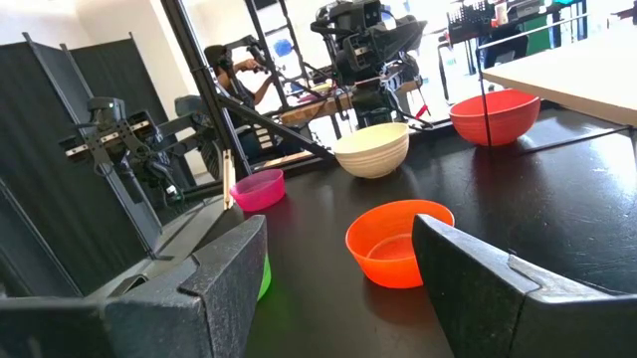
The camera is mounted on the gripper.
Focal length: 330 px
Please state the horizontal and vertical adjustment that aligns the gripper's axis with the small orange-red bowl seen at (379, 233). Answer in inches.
right: 3 inches / down: 6 inches
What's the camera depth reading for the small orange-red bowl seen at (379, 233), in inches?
around 17 inches
